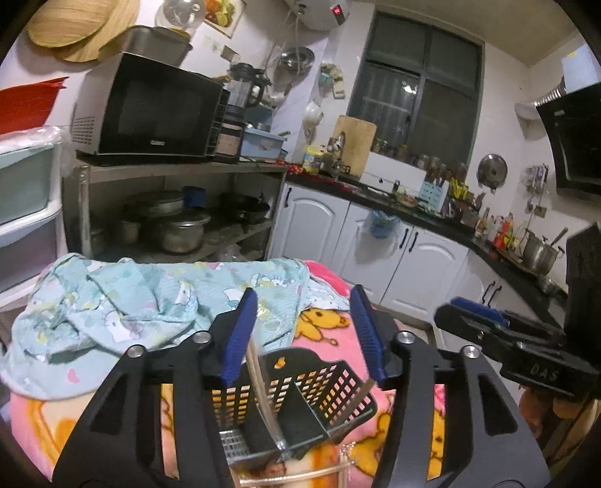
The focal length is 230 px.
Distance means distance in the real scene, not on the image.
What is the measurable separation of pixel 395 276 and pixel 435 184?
0.857m

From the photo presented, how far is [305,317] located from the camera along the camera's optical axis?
475 mm

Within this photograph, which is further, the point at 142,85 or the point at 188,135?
the point at 188,135

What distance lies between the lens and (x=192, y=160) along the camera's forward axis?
678mm

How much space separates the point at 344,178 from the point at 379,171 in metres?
0.292

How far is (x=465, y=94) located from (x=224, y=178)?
2.157m

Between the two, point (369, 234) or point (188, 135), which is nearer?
point (188, 135)

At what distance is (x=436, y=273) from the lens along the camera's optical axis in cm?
125.4

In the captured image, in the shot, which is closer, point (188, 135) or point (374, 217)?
point (188, 135)

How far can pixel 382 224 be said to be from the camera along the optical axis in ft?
3.974

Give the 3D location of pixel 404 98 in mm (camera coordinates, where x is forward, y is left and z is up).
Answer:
(1631, -925, 1256)

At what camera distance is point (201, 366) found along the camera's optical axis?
0.062 metres

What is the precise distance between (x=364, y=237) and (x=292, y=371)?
1.218 meters

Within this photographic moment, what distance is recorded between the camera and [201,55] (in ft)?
2.584

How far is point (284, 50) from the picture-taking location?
1.291 metres

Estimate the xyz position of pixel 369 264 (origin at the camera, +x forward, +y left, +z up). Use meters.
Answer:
(1.384, -0.427, -0.155)

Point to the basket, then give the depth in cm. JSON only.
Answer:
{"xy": [331, 390], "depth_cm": 25.6}

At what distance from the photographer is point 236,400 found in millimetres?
184

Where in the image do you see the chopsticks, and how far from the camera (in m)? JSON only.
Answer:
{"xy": [259, 379], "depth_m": 0.167}
